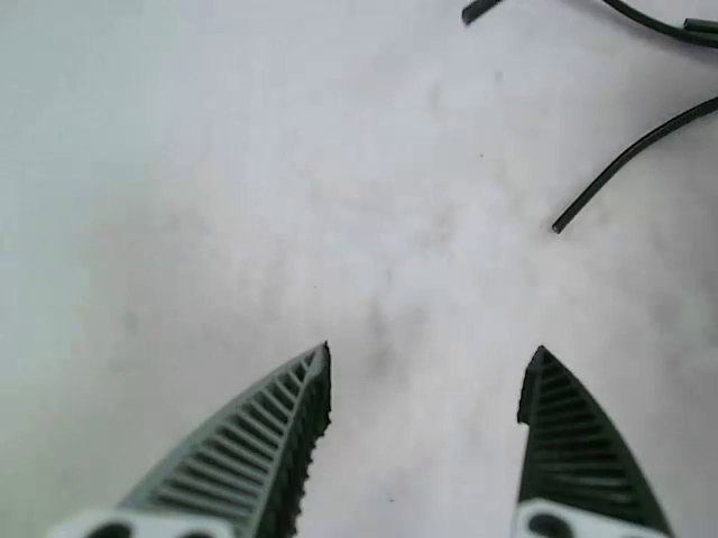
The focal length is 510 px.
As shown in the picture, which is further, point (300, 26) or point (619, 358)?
point (300, 26)

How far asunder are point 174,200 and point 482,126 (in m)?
0.106

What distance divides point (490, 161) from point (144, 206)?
0.117m

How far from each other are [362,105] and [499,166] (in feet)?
0.161

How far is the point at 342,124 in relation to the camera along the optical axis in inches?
6.70

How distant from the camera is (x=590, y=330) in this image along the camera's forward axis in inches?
5.84

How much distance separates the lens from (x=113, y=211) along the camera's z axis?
0.587 feet

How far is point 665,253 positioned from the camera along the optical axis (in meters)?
0.148

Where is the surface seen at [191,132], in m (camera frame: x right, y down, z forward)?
(-0.055, -0.045, 0.179)

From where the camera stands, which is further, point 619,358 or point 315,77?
point 315,77

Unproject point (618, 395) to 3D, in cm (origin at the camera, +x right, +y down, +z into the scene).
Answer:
(7.6, 3.7, 14.5)

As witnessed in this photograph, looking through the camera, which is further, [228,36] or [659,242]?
[228,36]

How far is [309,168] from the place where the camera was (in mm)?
170

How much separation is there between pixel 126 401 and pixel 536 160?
0.152 m

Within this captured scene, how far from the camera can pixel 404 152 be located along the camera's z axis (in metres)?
0.165

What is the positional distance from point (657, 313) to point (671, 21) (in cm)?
9.1

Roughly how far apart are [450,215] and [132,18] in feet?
0.454

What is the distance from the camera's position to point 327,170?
6.64 inches

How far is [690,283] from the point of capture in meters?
0.146

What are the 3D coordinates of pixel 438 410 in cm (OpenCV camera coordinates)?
(2.7, 4.4, 15.1)

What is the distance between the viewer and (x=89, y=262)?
0.177 m
